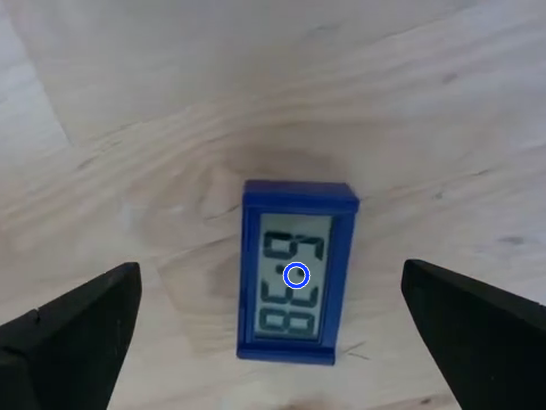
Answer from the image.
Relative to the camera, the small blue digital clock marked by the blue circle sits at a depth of 0.130 metres.
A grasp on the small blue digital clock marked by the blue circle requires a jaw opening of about 0.036 metres.
